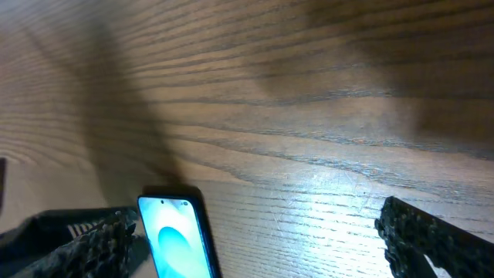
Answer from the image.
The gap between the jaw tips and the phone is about 12.5 centimetres.
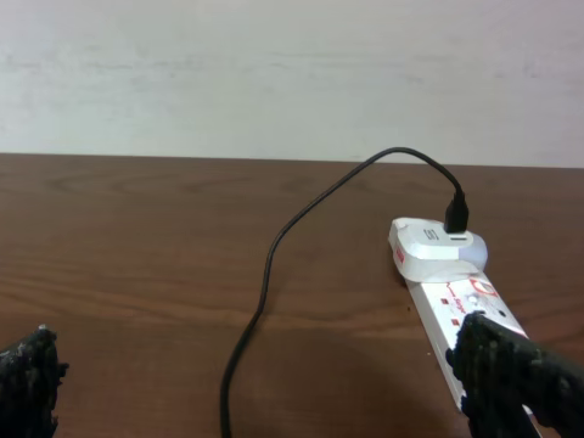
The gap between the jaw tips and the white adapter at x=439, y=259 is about 27.0 centimetres.
